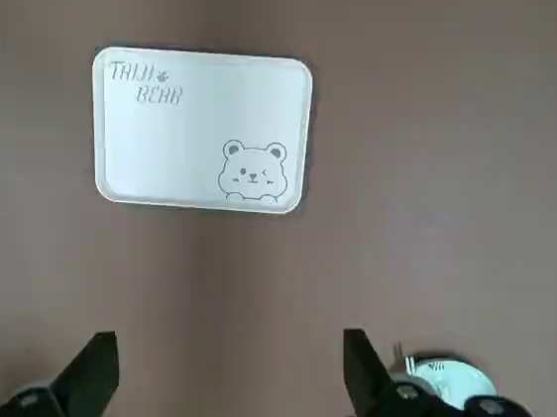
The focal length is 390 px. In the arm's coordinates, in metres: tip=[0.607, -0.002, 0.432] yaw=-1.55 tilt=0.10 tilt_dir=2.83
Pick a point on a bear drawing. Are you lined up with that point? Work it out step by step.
Bear drawing: at (252, 175)
Where the gripper would land: (259, 174)
Offset right in the picture ≈ -0.011 m
Offset up in the picture ≈ -0.003 m
Picture right, in the arm's axes = (cos(yaw), sin(yaw)) = (cos(-1.55), sin(-1.55)) = (0.021, -1.000)
Picture up, in the arm's axes = (-sin(yaw), cos(yaw)) = (1.000, 0.021)
Move = offset right * picture right + offset up * picture up = -0.011 * (0.021, -1.000) + (-0.003) * (1.000, 0.021) = (-0.003, 0.011) m
Target = tip + move = (0.607, -0.002) + (-0.003, 0.011) = (0.604, 0.009) m
Length of the move = sqrt((-0.003)^2 + 0.011^2) = 0.011 m
Lined up (within 0.02 m)? 0.011 < 0.02, so yes
